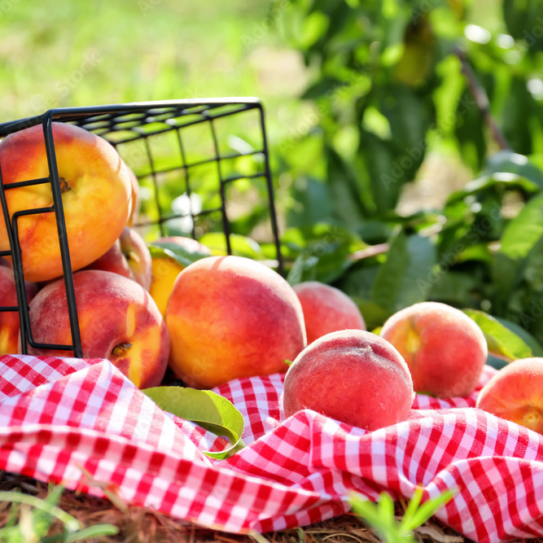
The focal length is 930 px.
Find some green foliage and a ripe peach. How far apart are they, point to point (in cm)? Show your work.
Green foliage: pixel (203, 413), depth: about 44.5 cm
Ripe peach: pixel (77, 190), depth: about 45.8 cm
Difference in the image plane: about 12.6 cm
Depth difference = 45.8 - 44.5 = 1.3 cm
Total distance = sqrt(difference in the image plane^2 + depth difference^2) = sqrt(12.6^2 + 1.3^2) = 12.7 cm
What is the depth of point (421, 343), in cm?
51.6
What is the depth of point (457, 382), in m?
0.518
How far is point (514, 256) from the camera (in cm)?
67.5
